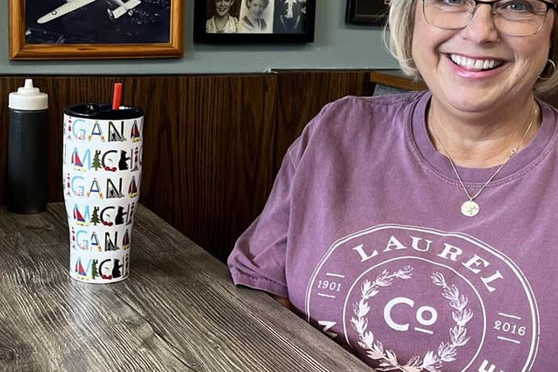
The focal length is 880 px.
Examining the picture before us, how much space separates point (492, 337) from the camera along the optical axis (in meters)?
1.31

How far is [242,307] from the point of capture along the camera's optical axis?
1.28m

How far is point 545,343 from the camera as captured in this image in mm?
1284

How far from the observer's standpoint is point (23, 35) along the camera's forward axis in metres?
1.77

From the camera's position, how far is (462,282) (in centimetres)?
133

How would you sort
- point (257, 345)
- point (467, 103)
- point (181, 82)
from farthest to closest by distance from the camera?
point (181, 82) → point (467, 103) → point (257, 345)

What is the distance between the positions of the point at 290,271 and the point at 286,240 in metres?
0.05

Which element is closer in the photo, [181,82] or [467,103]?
[467,103]

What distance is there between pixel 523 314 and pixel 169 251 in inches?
22.6

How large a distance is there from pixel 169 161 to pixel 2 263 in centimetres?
66

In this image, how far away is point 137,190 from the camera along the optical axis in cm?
131

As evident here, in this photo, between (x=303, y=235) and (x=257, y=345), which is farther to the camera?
(x=303, y=235)

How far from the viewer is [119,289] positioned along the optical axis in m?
1.30

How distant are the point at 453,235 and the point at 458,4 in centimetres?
36

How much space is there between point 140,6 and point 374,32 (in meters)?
0.63

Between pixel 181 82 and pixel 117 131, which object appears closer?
pixel 117 131

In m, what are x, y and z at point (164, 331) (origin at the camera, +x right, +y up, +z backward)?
(-0.15, -0.19, -1.16)

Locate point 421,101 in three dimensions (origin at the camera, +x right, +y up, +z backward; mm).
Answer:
(242, 146, -1545)

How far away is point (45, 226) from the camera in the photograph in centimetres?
160

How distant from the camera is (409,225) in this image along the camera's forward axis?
140 cm

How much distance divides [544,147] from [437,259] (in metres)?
0.24

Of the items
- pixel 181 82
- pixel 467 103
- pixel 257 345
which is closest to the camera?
pixel 257 345

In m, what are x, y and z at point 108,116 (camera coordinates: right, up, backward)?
(-0.25, 0.10, -1.26)
